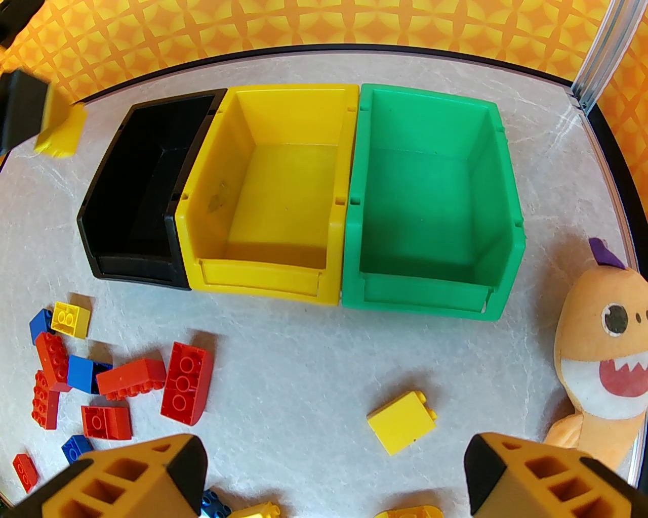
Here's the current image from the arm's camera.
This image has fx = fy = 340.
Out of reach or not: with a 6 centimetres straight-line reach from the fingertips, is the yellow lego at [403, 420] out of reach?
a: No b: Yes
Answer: b: Yes
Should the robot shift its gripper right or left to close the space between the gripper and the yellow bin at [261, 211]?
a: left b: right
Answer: a: left
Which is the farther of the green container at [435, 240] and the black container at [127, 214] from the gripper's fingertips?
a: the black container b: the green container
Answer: a: the black container
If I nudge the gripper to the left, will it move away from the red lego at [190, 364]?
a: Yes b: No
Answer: b: No
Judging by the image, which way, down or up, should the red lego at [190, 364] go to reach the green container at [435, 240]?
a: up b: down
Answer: a: up
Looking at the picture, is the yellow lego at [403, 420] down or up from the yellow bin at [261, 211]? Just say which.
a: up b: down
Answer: b: down
